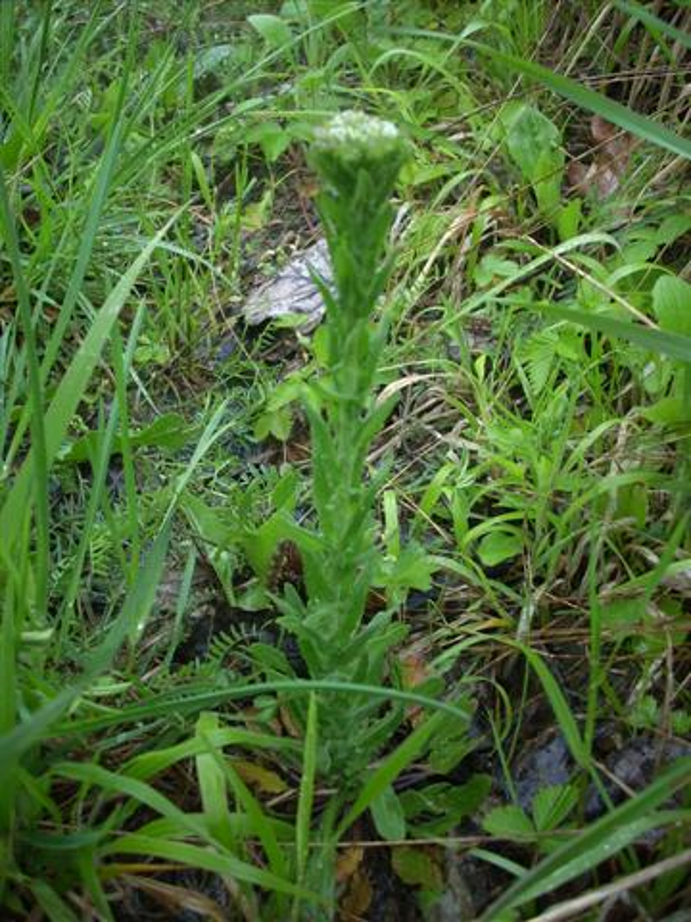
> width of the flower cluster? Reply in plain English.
It measures about 3.4 centimetres.
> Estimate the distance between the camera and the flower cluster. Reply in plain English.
Depth: 55.4 centimetres.
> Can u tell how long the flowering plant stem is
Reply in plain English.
around 26.8 centimetres
